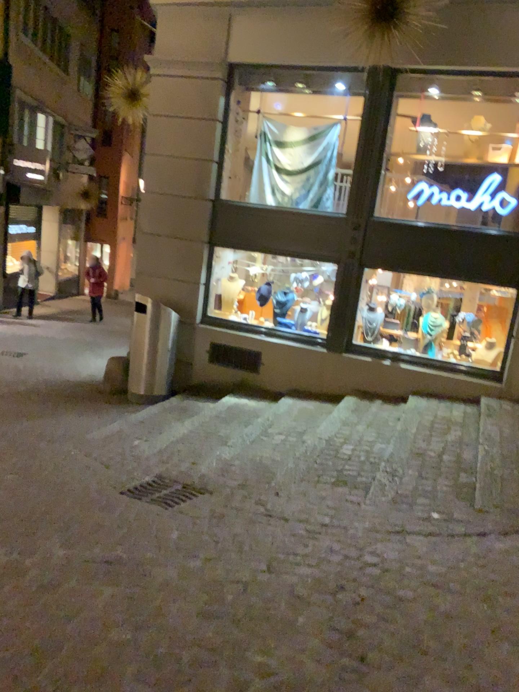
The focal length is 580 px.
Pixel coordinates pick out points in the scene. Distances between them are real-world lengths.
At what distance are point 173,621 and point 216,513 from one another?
1.11 m

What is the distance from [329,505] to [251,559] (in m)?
0.84

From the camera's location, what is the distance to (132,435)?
4.77 metres

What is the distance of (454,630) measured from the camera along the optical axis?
2.20 metres

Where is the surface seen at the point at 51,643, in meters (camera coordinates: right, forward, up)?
(-0.73, 2.02, -1.07)

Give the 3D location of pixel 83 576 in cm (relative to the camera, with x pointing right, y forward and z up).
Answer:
(-76, 249, -103)

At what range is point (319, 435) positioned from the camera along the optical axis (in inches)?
184

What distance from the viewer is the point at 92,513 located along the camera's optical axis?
3209mm

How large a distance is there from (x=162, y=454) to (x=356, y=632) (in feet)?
7.94

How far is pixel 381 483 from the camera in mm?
3734

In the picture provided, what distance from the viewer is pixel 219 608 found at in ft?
7.52

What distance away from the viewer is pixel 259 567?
8.70ft

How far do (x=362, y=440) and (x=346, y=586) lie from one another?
207 centimetres

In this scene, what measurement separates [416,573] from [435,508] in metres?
0.79

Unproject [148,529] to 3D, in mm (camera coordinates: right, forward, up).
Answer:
(-577, 3023, -1006)

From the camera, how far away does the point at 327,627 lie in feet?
7.21

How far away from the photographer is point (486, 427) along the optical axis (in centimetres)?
470
